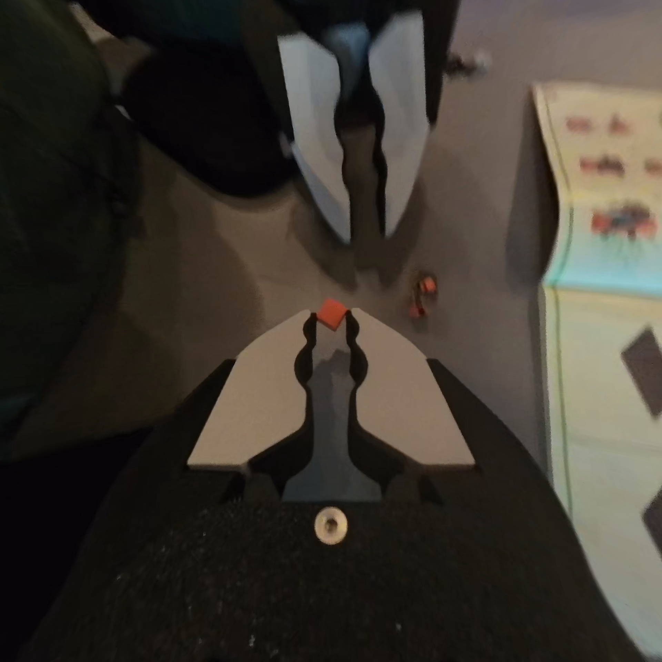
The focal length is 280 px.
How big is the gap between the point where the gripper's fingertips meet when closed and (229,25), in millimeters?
258

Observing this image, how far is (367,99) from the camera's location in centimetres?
14.6

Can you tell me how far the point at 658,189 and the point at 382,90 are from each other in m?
0.198

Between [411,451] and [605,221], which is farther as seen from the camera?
[605,221]

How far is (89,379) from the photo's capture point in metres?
0.193

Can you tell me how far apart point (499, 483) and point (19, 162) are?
0.272 metres

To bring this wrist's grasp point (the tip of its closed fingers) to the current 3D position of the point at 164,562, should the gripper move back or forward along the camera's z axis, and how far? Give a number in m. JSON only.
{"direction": "back", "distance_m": 0.099}

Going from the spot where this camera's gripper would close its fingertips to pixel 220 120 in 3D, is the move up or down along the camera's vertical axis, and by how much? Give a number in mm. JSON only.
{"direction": "up", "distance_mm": 162}

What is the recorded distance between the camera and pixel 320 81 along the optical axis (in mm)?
132

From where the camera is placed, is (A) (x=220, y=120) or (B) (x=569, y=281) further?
(A) (x=220, y=120)

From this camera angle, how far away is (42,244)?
174 mm

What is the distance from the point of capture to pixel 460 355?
0.185 metres

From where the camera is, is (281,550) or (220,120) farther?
(220,120)

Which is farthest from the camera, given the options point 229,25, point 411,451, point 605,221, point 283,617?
point 229,25

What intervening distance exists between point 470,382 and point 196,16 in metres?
0.345

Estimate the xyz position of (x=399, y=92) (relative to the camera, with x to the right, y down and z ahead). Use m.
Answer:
(0.033, -0.115, 0.134)

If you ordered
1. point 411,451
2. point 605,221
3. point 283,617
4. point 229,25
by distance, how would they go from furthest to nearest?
point 229,25 > point 605,221 > point 411,451 > point 283,617

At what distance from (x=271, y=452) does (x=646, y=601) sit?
0.740 ft

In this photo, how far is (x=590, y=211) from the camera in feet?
0.590

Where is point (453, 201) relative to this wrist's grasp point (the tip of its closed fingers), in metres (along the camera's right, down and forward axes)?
(0.095, -0.092, 0.072)

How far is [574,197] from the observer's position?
18.4 cm

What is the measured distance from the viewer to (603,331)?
181 mm

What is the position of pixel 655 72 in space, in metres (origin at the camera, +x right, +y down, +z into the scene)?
(0.279, -0.222, 0.239)

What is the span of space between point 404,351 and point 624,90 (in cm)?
33.6

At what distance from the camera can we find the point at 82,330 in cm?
20.2

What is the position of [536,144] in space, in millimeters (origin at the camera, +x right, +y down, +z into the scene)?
(167, -152, 226)

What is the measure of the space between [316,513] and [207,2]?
331mm
